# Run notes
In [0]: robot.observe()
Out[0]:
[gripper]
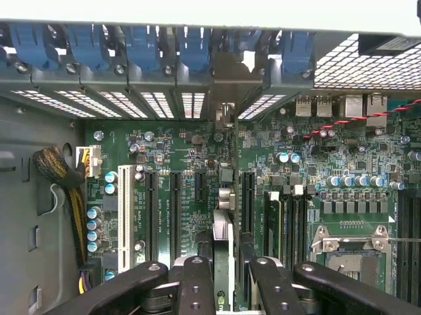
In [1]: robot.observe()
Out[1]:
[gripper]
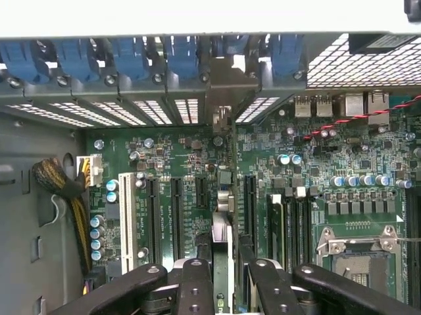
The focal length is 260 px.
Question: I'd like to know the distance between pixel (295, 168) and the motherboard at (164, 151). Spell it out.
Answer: Eleven centimetres

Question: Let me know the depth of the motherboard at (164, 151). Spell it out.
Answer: Twenty-two centimetres

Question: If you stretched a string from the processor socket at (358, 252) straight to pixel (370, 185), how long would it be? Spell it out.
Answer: Six centimetres

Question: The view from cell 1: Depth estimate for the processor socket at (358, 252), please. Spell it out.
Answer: Twenty-two centimetres

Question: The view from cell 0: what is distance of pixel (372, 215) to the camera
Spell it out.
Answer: Twenty-three centimetres

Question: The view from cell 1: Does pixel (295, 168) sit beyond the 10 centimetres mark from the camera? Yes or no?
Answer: Yes

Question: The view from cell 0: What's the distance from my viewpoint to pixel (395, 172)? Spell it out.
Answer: Twenty-three centimetres

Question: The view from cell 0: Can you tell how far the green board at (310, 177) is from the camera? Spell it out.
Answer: Twenty-three centimetres

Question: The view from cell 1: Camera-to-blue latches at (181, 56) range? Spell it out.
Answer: Ten centimetres

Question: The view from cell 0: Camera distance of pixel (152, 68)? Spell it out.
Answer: Eleven centimetres

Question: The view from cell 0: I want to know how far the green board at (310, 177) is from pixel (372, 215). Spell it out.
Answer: Seven centimetres

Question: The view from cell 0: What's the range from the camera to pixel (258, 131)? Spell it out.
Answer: Twenty-two centimetres

